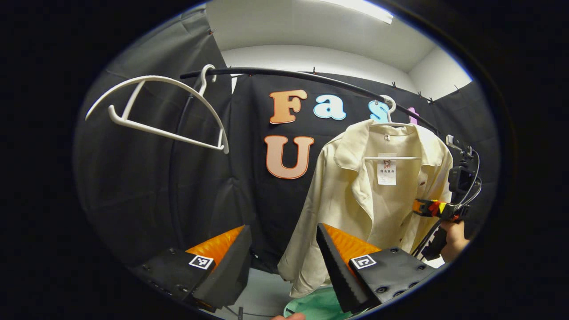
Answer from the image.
the dark curved rail seen at x=310, y=78 distance to camera = 0.214 m
viewer distance to the spot at pixel x=353, y=233 = 0.237 m
depth order the spot at pixel x=384, y=127 vs the spot at pixel x=282, y=169 - farther = the spot at pixel x=282, y=169
camera-to-spot at pixel x=294, y=166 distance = 0.899 m
more remote of the spot at pixel x=237, y=158 and the spot at pixel x=232, y=59 = the spot at pixel x=232, y=59
the spot at pixel x=254, y=267 camera distance = 0.876 m
